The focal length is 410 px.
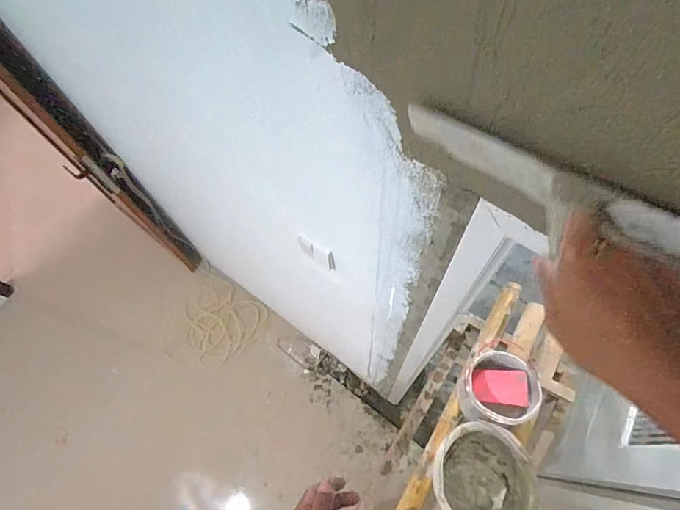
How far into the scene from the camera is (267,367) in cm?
217.8

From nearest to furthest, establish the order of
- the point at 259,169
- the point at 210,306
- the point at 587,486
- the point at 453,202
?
the point at 453,202
the point at 587,486
the point at 259,169
the point at 210,306

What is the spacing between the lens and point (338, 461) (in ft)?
6.68

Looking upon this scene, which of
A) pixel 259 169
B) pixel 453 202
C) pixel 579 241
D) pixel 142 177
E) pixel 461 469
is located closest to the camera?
pixel 579 241

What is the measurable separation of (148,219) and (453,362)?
1512 millimetres

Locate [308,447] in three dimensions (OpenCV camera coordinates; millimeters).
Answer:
(-155, 955, 2057)

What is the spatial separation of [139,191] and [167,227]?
0.28 m

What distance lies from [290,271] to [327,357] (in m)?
0.49

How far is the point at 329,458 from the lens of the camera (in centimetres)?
204.2

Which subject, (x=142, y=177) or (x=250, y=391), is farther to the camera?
(x=250, y=391)

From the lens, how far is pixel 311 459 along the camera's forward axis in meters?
2.04

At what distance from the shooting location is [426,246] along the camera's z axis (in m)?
0.56

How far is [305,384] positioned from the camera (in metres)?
2.13

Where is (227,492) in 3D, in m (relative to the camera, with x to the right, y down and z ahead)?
(-0.550, 1.158, 2.027)

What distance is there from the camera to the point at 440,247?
54.2 cm

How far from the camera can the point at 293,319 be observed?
2228 millimetres

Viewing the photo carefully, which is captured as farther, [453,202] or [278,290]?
[278,290]

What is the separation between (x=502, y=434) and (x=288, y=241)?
1.38 metres

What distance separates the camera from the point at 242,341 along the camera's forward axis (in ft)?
7.25

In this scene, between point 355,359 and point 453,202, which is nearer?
point 453,202

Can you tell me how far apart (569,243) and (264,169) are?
1.78 metres

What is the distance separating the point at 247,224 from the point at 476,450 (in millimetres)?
1493

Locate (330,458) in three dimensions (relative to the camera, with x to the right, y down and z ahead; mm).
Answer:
(-46, 1004, 2044)
